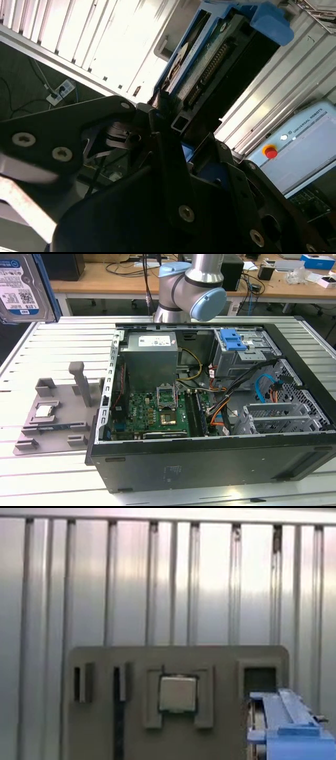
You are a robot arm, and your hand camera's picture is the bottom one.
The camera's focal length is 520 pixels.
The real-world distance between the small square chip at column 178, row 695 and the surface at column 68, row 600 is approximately 14.4 cm.
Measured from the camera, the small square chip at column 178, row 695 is 48.3 cm away.
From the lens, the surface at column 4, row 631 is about 53.2 cm away.
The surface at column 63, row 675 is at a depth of 52.2 cm.
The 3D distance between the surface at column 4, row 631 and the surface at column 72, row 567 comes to 8.9 cm.
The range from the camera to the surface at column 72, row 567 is 52.7 cm.
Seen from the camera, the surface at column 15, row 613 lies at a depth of 53.1 cm.
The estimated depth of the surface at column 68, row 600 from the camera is 52.6 cm.
